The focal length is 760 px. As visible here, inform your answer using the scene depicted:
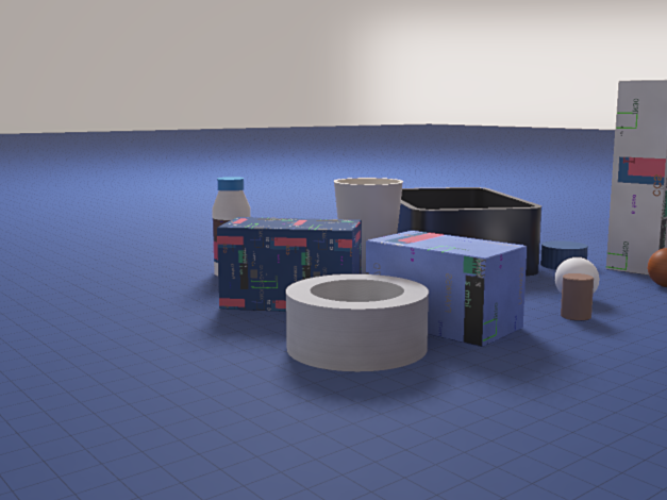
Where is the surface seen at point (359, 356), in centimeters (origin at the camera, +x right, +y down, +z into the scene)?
(1.9, 7.9, 56.4)

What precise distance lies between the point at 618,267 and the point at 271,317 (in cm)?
43.8

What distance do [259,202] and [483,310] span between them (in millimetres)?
949

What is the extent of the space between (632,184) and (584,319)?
0.830ft

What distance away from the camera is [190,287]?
82.3 centimetres

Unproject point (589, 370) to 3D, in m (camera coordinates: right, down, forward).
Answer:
(0.191, 0.090, 0.565)

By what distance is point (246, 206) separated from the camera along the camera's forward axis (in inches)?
34.20

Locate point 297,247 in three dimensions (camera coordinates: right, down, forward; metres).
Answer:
(-0.034, -0.002, 0.713)

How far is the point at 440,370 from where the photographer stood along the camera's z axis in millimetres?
567

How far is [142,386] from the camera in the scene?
538 mm

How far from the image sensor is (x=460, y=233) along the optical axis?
33.52 inches

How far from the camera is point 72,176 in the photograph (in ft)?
6.740

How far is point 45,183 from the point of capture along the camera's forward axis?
1.869 meters

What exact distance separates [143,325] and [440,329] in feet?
0.868

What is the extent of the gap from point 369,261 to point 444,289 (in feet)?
0.265

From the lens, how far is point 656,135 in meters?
0.846

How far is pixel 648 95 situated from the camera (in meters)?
0.845

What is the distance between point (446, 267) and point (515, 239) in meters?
0.258
